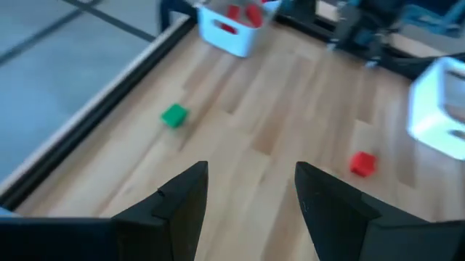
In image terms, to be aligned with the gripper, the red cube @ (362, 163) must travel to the left.
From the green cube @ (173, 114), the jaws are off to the right as seen in the photo.
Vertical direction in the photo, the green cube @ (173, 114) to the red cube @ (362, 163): down.
